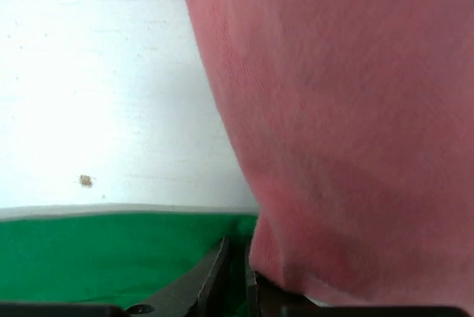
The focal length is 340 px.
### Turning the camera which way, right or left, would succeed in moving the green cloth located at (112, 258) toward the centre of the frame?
Left

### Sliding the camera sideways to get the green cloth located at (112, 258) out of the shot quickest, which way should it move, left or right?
Right

